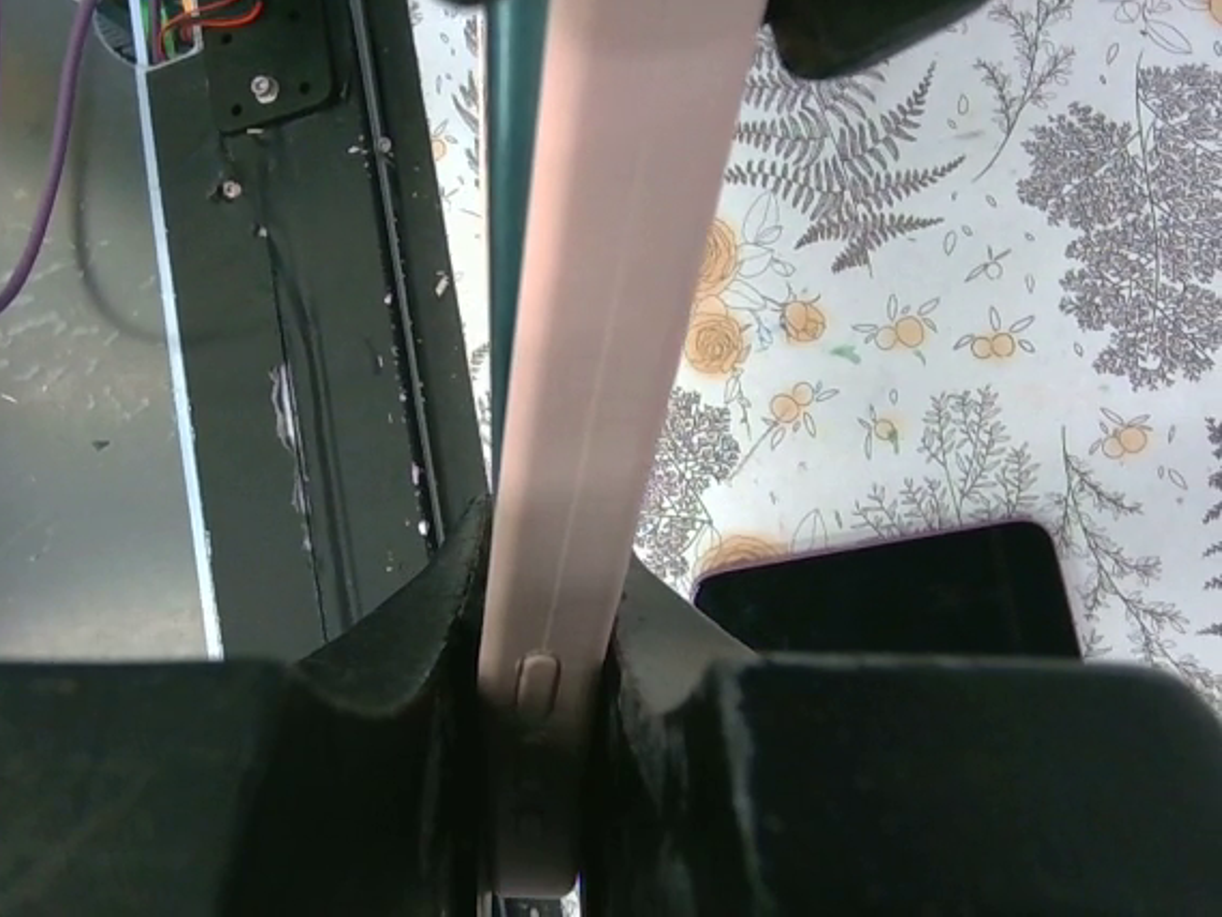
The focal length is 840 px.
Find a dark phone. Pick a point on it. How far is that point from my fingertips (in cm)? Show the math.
Where the fingertips would meet: pixel (533, 520), depth ≈ 14.9 cm
Dark phone: pixel (980, 589), depth ≈ 33.6 cm
Ahead = object depth - fingertip depth = 33.6 - 14.9 = 18.7 cm
Right of the fingertips ≈ 17.8 cm
Down from the fingertips ≈ 5.3 cm
Total distance = sqrt(ahead^2 + right^2 + down^2) = sqrt(18.7^2 + 17.8^2 + 5.3^2) = 26.4 cm
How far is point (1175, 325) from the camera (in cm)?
33.2
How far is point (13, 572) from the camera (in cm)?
46.1
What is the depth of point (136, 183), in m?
0.457
